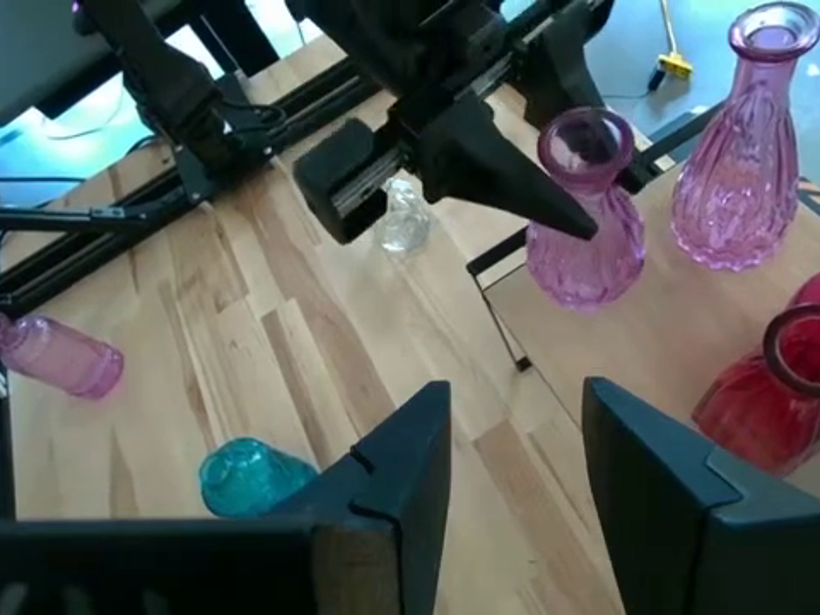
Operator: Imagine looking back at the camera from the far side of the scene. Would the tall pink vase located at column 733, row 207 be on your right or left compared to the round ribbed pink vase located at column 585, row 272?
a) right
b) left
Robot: b)
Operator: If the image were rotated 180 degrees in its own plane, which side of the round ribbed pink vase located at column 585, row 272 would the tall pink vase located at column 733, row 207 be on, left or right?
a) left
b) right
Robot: a)
